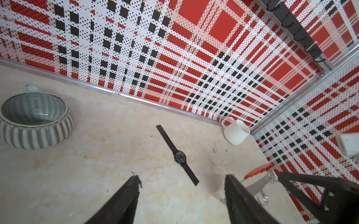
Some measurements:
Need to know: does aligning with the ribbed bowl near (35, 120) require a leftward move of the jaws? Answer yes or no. Yes.
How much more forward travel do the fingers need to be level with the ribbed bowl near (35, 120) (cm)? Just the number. 16.2
